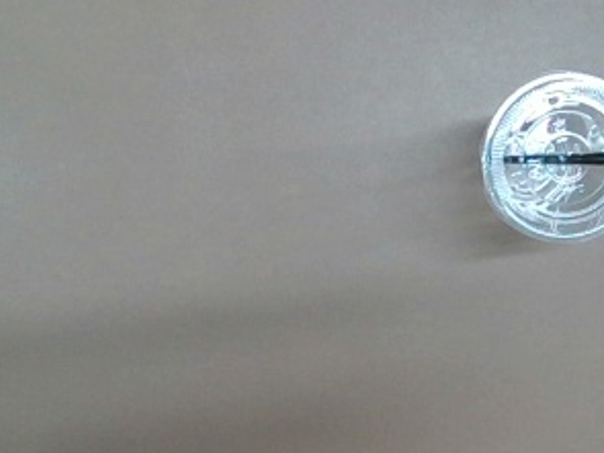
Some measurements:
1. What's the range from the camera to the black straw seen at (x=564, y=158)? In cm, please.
44.5
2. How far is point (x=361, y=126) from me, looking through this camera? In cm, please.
60.3
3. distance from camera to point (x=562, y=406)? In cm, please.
59.8
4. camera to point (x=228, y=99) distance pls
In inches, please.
24.2
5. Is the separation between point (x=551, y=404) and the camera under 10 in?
nope
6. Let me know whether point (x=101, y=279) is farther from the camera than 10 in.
yep
